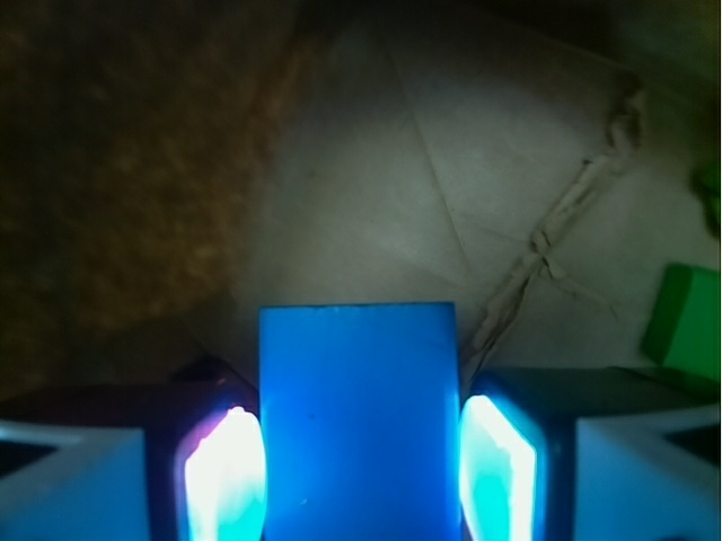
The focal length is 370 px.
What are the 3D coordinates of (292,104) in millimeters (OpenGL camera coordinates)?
(-19, 64, -138)

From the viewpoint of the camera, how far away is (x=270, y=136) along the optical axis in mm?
140

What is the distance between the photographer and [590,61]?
10.8cm

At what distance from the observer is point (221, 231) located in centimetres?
14.3

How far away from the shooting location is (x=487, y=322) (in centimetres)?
12.4

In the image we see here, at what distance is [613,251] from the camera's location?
11.1 centimetres

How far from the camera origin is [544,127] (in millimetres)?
113

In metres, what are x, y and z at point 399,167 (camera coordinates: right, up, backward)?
(0.020, 0.038, -0.129)

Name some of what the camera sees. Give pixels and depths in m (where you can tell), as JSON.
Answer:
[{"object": "green block", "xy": [684, 316], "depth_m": 0.100}, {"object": "blue block", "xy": [358, 422]}]

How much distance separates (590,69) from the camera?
108mm

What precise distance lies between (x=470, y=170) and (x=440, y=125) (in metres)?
0.018

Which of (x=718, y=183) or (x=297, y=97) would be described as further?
(x=297, y=97)

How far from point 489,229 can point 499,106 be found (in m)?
0.040

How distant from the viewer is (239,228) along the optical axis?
0.481 feet

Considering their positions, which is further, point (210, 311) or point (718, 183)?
point (210, 311)

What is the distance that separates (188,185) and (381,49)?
82 millimetres

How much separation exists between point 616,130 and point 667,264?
0.044 meters
